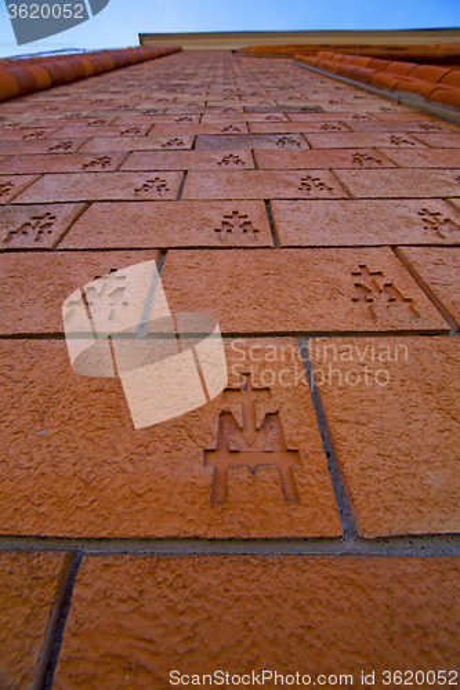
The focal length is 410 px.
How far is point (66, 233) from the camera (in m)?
0.525
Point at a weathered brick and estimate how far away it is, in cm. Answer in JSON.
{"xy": [300, 291], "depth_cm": 42.2}
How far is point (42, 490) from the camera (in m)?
0.283
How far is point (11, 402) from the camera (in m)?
0.333
